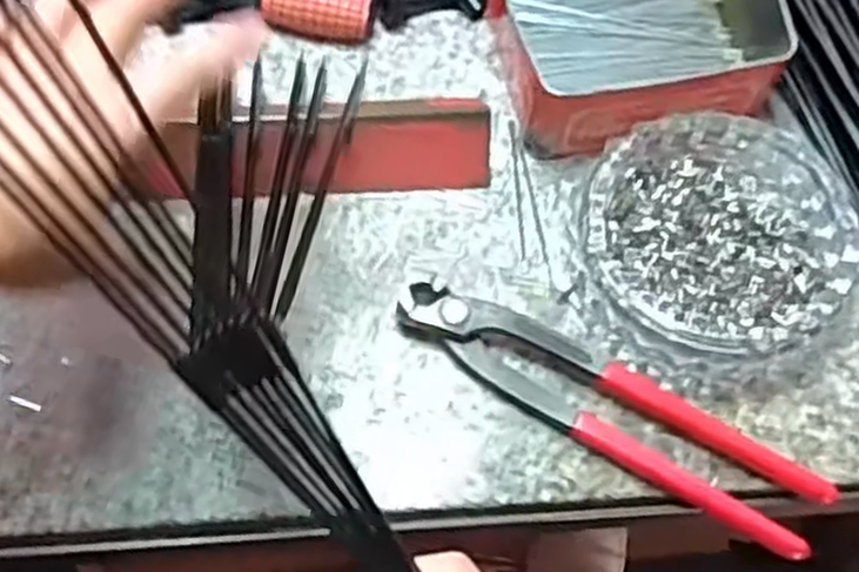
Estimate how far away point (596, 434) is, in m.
0.386
